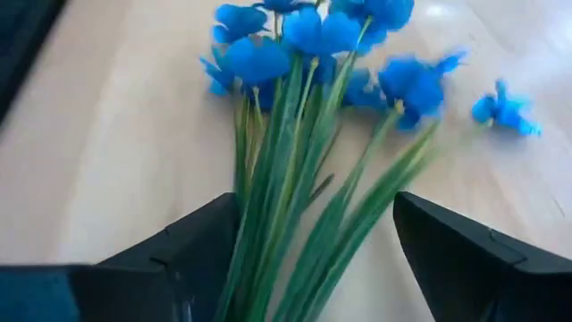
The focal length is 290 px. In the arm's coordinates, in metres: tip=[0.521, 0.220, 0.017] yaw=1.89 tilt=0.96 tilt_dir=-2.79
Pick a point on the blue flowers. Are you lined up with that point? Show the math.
Blue flowers: pixel (314, 51)
Where the gripper would land, going straight down: (311, 224)
Error right in the picture ≈ 0.003 m
Error up in the picture ≈ 0.069 m
Picture right, in the arm's axes = (cos(yaw), sin(yaw)) = (cos(1.89), sin(1.89)) = (-0.314, 0.949)
Picture up, in the arm's axes = (-sin(yaw), cos(yaw)) = (-0.949, -0.314)
Move = error right · picture right + error up · picture up = 0.003 · (-0.314, 0.949) + 0.069 · (-0.949, -0.314) = (-0.066, -0.019) m
Goal = tip + move = (0.521, 0.220) + (-0.066, -0.019) = (0.455, 0.201) m
Length of the move = √((-0.066)² + (-0.019)²) = 0.069 m
Lined up (within 0.02 m)? 0.069 ≥ 0.02, so no
